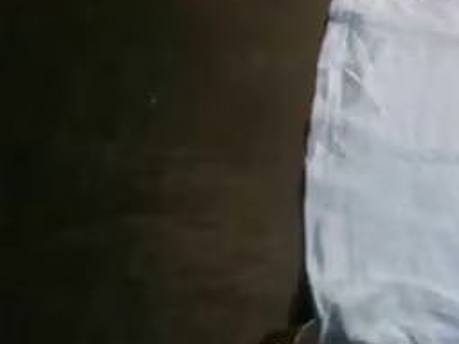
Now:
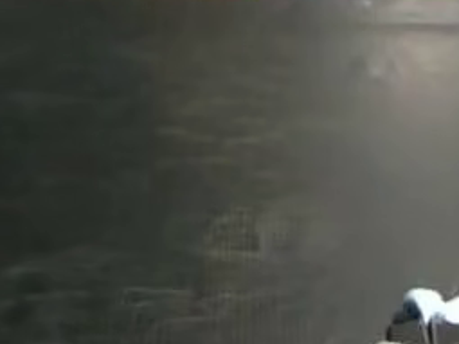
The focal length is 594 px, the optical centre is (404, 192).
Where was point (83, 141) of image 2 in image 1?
[143, 1]
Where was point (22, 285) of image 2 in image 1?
[114, 56]
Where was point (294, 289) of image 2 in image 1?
[272, 78]
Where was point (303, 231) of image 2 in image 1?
[279, 57]
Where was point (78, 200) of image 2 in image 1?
[143, 26]
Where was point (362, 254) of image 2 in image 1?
[314, 71]
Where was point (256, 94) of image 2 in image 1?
out of view
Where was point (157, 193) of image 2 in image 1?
[191, 30]
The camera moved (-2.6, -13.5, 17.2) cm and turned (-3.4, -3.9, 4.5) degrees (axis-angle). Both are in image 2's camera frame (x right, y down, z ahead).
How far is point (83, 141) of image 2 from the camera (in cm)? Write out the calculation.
In image 1: (143, 1)
Lens distortion: small
Without the rotation = (143, 1) rotated by (3.4, 3.9, -4.5) degrees = (170, -13)
Shift in y = -13 - 141 = -154 px
Pixels from centre = -13 - 192 = -205 px
Depth = (focal length * move down - pixels from centre * move ahead) / shift = (594 * (-13.5) - (-205) * 17.2) / (-154) = (-8019 - (-3526)) / (-154) = -4493 / (-154) = 29.2 cm
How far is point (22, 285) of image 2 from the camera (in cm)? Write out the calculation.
In image 1: (114, 56)
Lens distortion: too large to triangulate
Depth by eye ~ 22.6 cm
